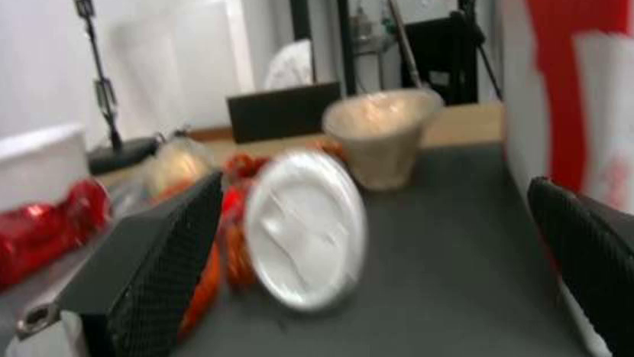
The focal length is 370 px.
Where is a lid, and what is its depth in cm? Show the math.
Location: (305, 212)
Endpoints: (245, 230), (366, 230)
Size in the image = 366 - 245 = 121 px
Actual size ~ 8.7 cm
Distance = focal length * actual size / size in the image = 370 * 8.7 / 121 = 26.6 cm
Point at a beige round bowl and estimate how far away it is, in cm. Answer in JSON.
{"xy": [366, 116], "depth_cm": 56.9}
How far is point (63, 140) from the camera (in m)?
0.537
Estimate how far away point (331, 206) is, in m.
0.260
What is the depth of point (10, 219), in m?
0.421
